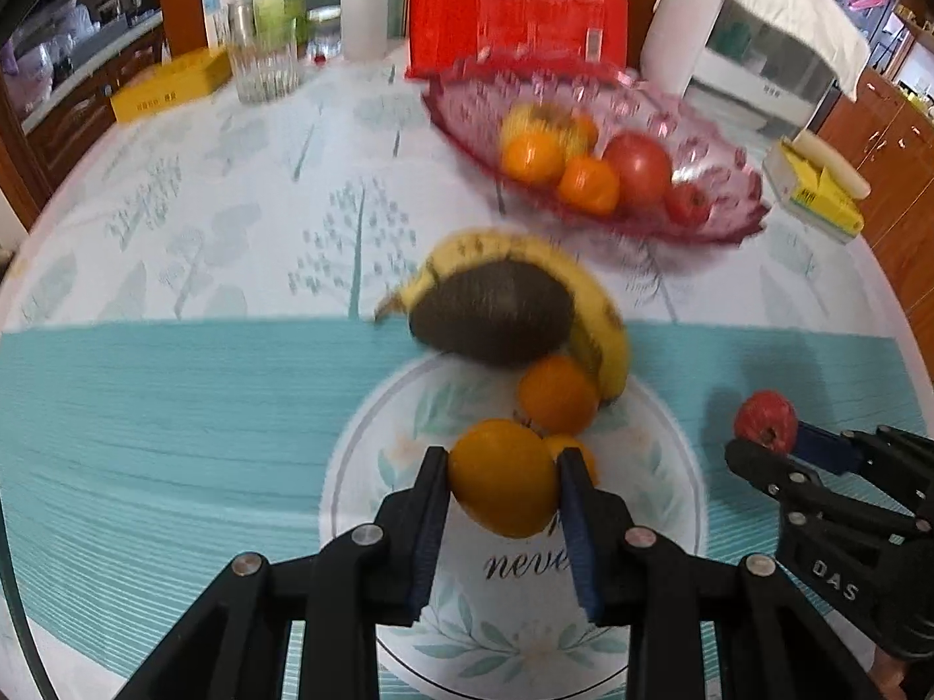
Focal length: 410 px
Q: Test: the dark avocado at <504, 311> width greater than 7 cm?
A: no
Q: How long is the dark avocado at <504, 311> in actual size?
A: approximately 7.2 cm
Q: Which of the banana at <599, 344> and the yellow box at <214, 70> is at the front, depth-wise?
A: the banana
